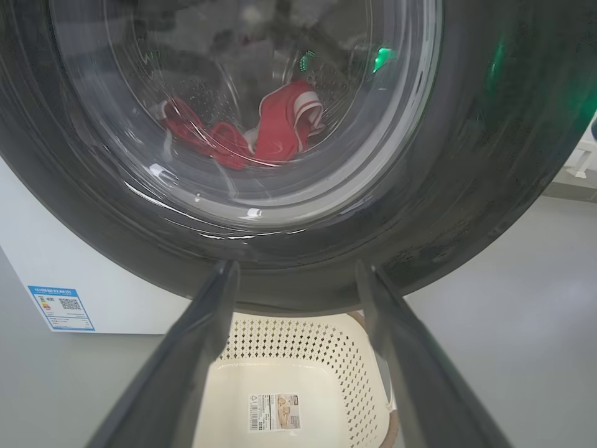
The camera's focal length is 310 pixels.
Input: what is distance of the spot at pixel <354, 429> to the camera
I need it in inches. Round it.
Output: 17in.
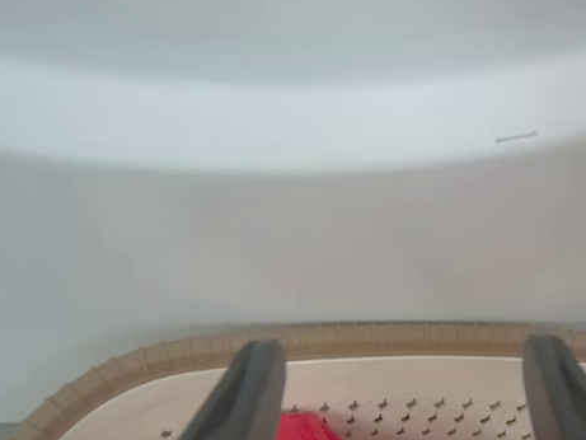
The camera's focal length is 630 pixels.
Input: what is distance of the spot at pixel <458, 226> to the camera
I need it in inches. Round it.
Output: 7in.
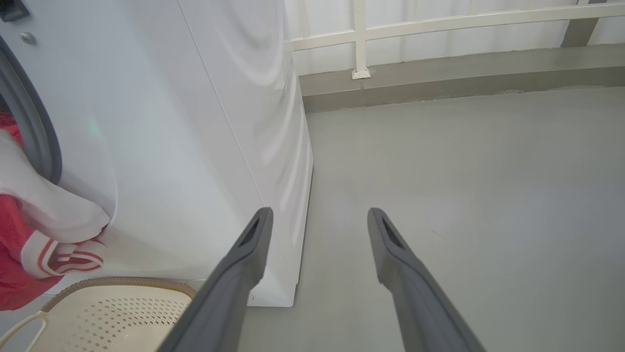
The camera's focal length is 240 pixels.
Input: what is distance of the spot at pixel <124, 76> to the camera
I need it in inches. Round it.
Output: 6in.
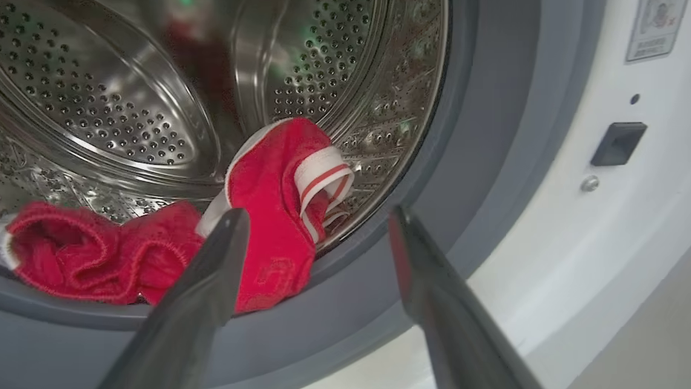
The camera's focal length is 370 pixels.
Input: what is distance of the spot at pixel <50, 293> to the camera
I need it in inches. Round it.
Output: 8in.
